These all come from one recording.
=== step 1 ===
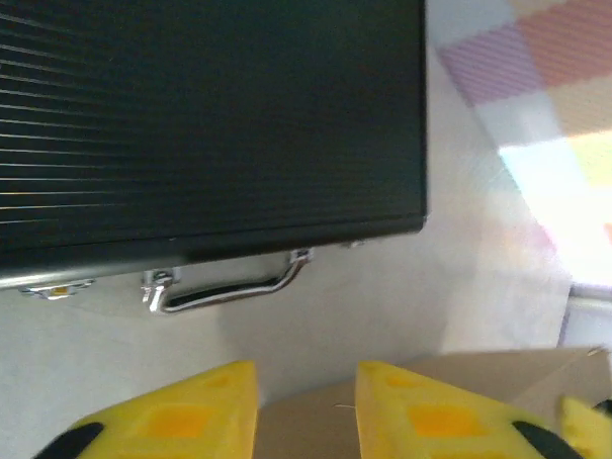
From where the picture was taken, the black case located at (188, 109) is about 0.176 meters away.
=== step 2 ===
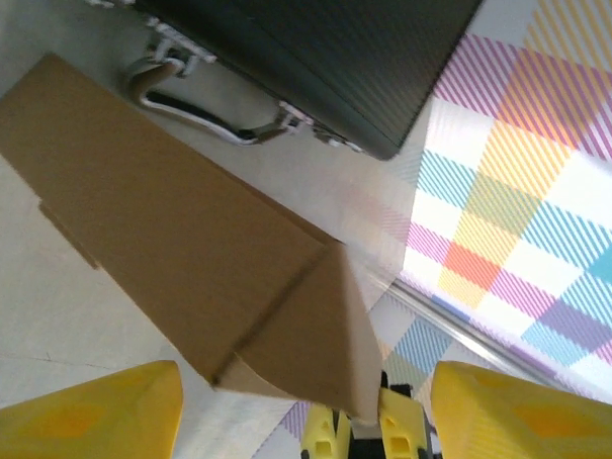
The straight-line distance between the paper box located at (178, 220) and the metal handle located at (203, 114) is 0.127 meters.
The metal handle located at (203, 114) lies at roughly 0.214 meters from the camera.
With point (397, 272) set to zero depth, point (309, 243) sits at -0.747 meters.
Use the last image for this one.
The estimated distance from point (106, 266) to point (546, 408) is 0.104 meters.
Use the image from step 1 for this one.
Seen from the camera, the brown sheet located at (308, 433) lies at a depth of 0.237 meters.
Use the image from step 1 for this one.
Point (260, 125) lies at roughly 0.201 meters from the camera.
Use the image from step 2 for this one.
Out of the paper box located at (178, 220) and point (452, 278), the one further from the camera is point (452, 278).
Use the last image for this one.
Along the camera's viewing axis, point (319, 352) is 0.084 meters out.
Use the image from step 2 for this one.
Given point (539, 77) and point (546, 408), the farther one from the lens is point (539, 77).
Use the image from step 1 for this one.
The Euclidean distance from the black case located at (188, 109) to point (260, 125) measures 0.038 meters.
